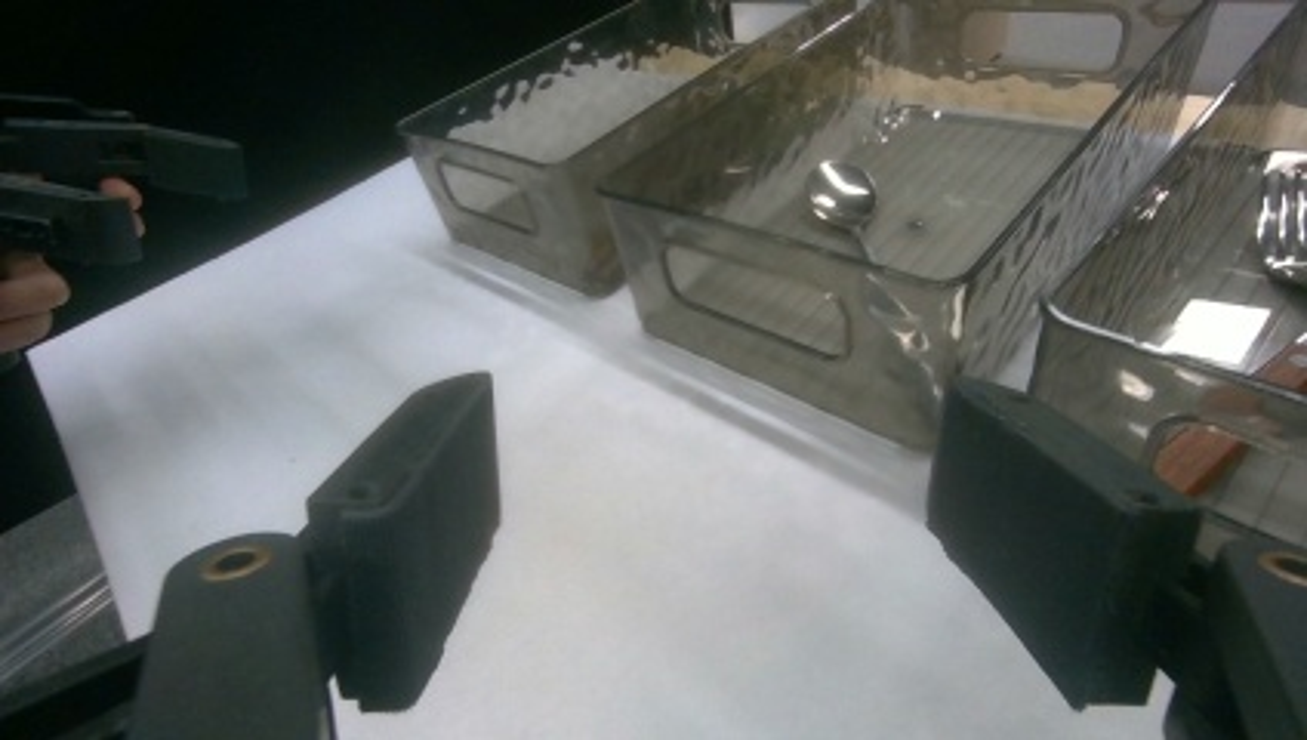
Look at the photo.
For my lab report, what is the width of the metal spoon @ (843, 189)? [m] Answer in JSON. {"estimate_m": 0.035}
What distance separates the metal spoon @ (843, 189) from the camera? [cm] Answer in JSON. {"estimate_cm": 34.0}
